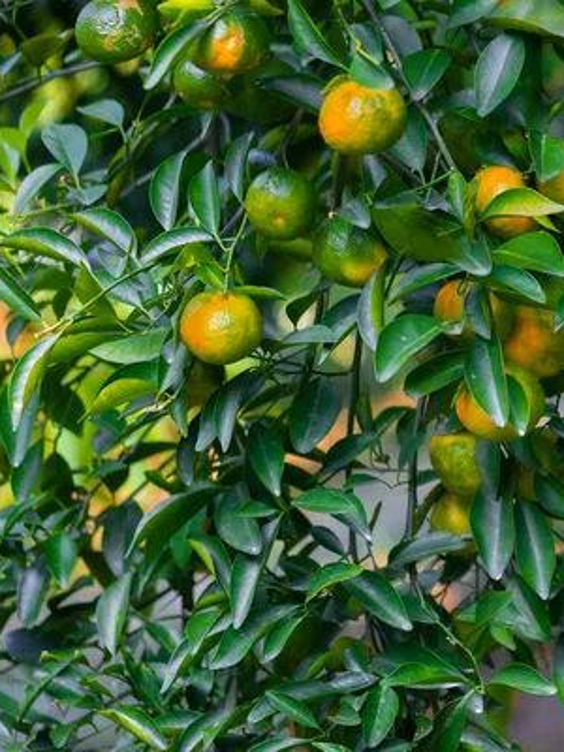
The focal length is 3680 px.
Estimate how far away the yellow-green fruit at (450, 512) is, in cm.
234.7
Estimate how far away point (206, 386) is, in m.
2.306
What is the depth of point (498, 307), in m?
2.259
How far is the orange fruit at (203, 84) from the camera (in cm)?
228.0
